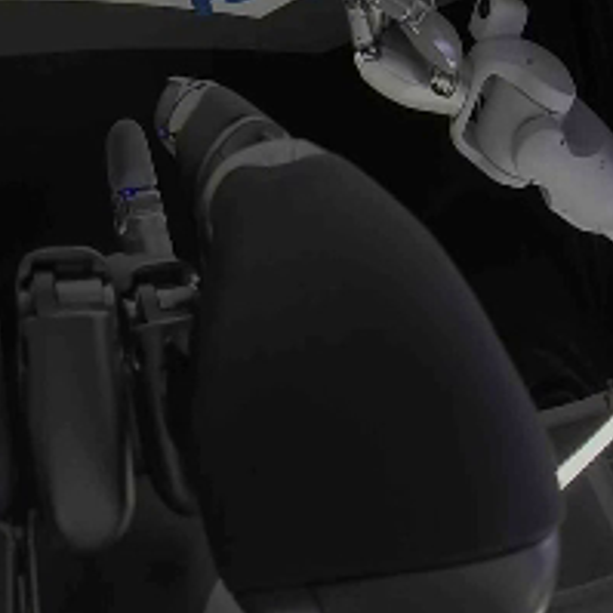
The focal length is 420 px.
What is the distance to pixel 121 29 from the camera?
1.128 ft

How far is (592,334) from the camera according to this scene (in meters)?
1.180

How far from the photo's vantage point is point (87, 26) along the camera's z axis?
306mm

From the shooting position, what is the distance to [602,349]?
120.4 centimetres

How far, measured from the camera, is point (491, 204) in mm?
997

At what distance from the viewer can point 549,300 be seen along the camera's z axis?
1.113 metres

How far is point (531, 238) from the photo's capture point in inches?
41.13

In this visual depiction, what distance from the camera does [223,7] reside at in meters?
0.381

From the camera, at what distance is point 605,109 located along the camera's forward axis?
1.052 m
